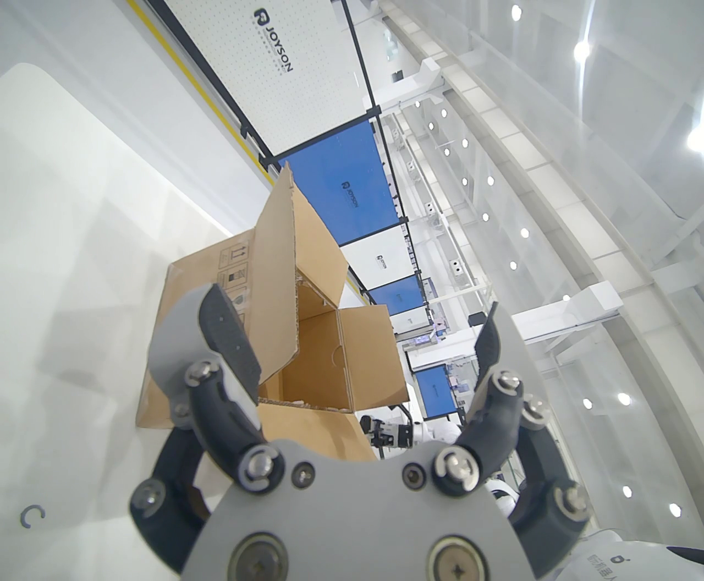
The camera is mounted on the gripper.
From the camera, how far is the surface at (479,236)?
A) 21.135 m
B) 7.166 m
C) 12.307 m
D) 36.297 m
B
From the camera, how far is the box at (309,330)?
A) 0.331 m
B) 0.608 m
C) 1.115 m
B
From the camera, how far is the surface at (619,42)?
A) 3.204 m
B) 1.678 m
A
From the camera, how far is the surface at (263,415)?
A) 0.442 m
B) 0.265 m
B
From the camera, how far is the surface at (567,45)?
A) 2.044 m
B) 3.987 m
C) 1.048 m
B
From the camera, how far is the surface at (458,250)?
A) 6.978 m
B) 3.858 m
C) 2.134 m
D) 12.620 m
A
